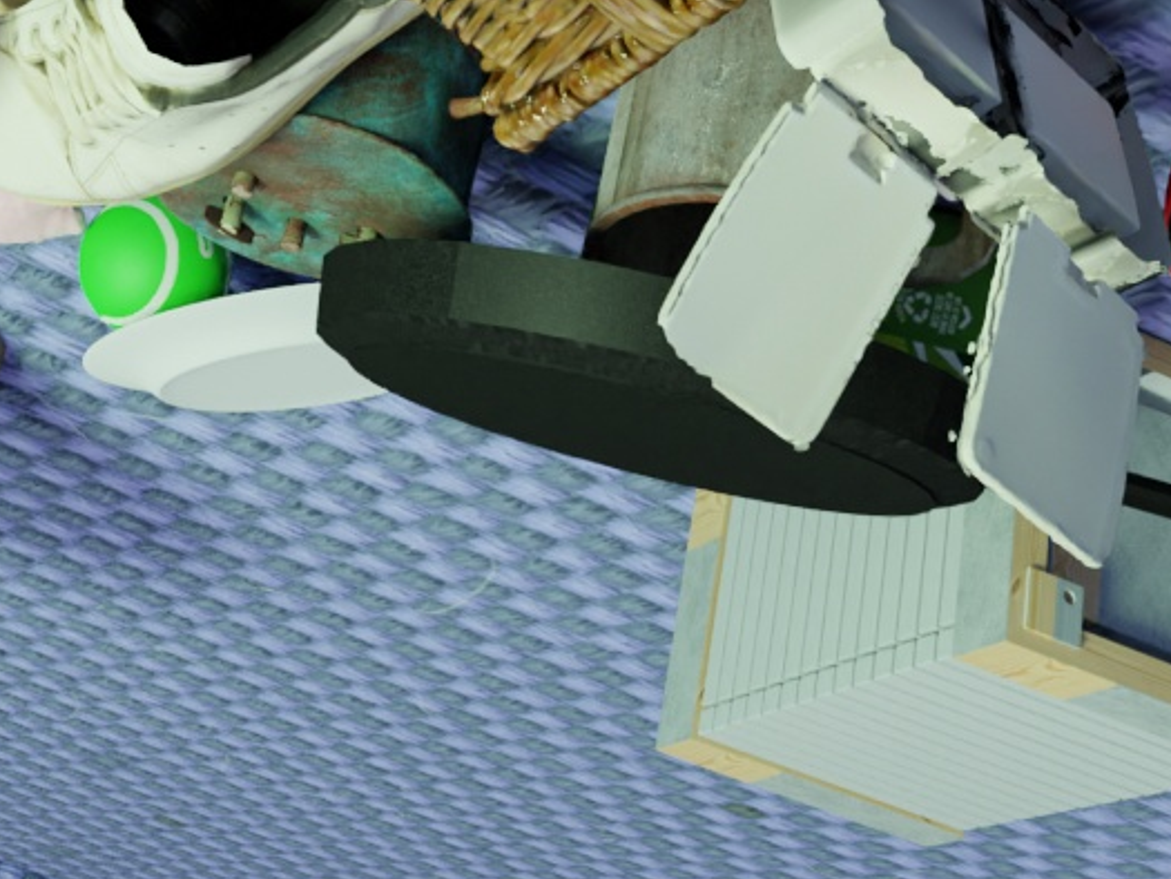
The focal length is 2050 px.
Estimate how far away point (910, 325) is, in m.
0.696
